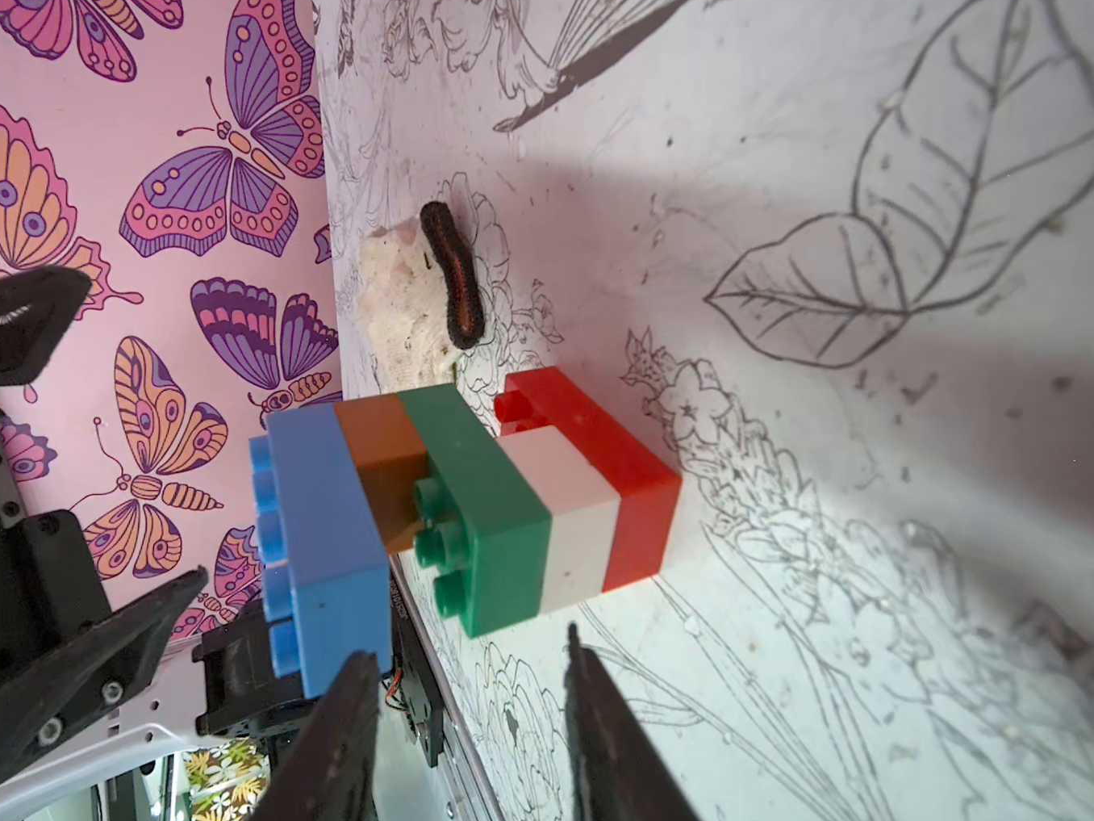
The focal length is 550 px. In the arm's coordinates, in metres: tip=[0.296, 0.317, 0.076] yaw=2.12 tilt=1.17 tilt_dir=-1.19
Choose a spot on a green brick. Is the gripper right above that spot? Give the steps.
Green brick: pixel (483, 538)
Spot straight below the gripper: (757, 579)
Gap right in the picture ≈ -0.025 m
Gap up in the picture ≈ 0.009 m
Picture right, in the arm's axes = (cos(yaw), sin(yaw)) = (cos(2.12), sin(2.12)) = (-0.522, 0.853)
Picture up, in the arm's axes = (-sin(yaw), cos(yaw)) = (-0.853, -0.522)
Move = gap right * picture right + gap up * picture up = -0.025 * (-0.522, 0.853) + 0.009 * (-0.853, -0.522) = (0.005, -0.026) m
Target = tip + move = (0.296, 0.317) + (0.005, -0.026) = (0.301, 0.291) m
Distance to move = sqrt(0.005^2 + (-0.026)^2) = 0.026 m
Lined up (within 0.02 m)? 0.026 >= 0.02, so no
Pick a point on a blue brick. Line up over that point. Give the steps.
Blue brick: pixel (322, 546)
Spot straight below the gripper: (757, 579)
Gap right in the picture ≈ -0.032 m
Gap up in the picture ≈ 0.010 m
Picture right, in the arm's axes = (cos(yaw), sin(yaw)) = (cos(2.12), sin(2.12)) = (-0.522, 0.853)
Picture up, in the arm's axes = (-sin(yaw), cos(yaw)) = (-0.853, -0.522)
Move = gap right * picture right + gap up * picture up = -0.032 * (-0.522, 0.853) + 0.010 * (-0.853, -0.522) = (0.008, -0.033) m
Target = tip + move = (0.296, 0.317) + (0.008, -0.033) = (0.304, 0.284) m
Distance to move = sqrt(0.008^2 + (-0.033)^2) = 0.034 m
Lined up before moving (within 0.02 m)? 0.034 >= 0.02, so no
